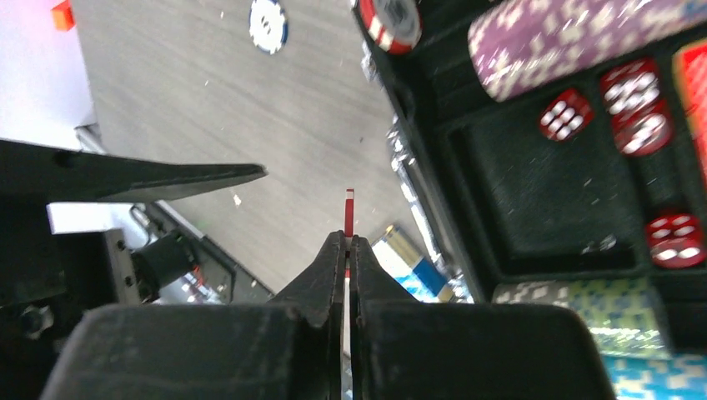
The camera is separated from pixel (604, 152) by 18cm.
Along the optical axis, pixel (269, 23) lies beyond pixel (47, 178) by 14cm.
The scene depth at pixel (341, 236) is 14cm.
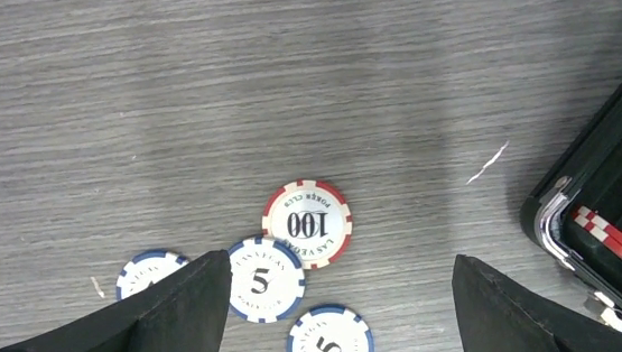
The camera is separated from pixel (183, 272) by 13cm.
Along the optical axis, pixel (517, 161) lies beyond pixel (112, 350) by 13cm.
The scene depth at pixel (340, 186) is 22cm.
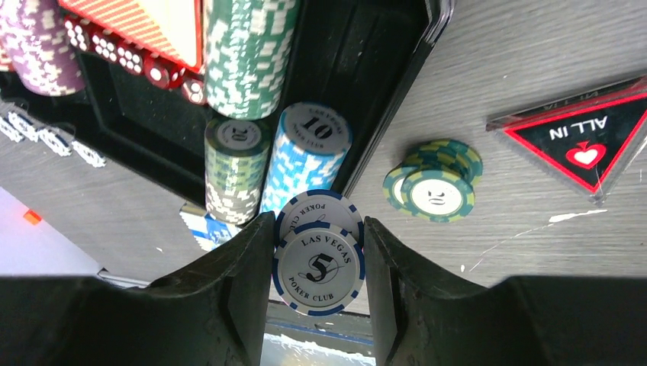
The camera is separated from pixel (96, 181) by 40cm.
The scene depth at pixel (619, 117) is 14cm.
